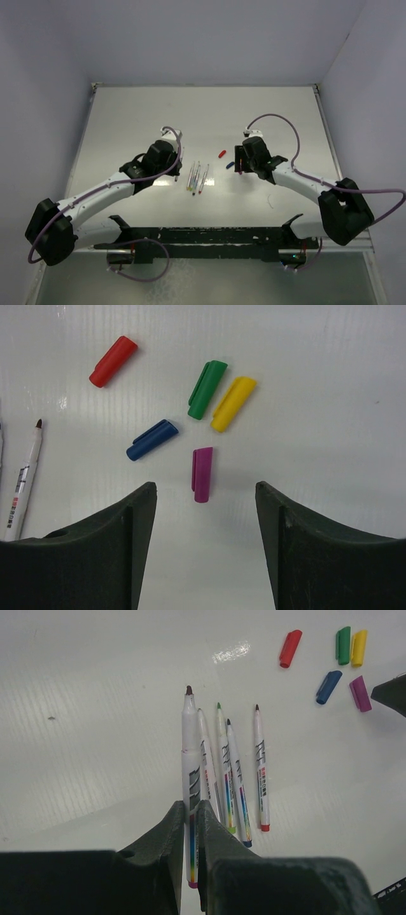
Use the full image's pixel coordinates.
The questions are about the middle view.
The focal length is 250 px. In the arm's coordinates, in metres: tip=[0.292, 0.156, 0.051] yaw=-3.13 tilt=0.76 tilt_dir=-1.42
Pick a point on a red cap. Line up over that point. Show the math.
Red cap: at (112, 360)
Spot straight below the gripper: (211, 475)
Error right in the picture ≈ -0.068 m
Error up in the picture ≈ 0.082 m
Picture right, in the arm's axes = (cos(yaw), sin(yaw)) = (cos(-3.13), sin(-3.13)) = (-1.000, -0.012)
Picture up, in the arm's axes = (-sin(yaw), cos(yaw)) = (0.012, -1.000)
Move = error right × picture right + error up × picture up = -0.068 × (-1.000, -0.012) + 0.082 × (0.012, -1.000) = (0.069, -0.081) m
Target = tip + move = (0.292, 0.156) + (0.069, -0.081) = (0.361, 0.075) m
Distance to move = √(0.069² + (-0.081)²) = 0.106 m
Lined up before the move (within 0.02 m)? 0.106 ≥ 0.02, so no
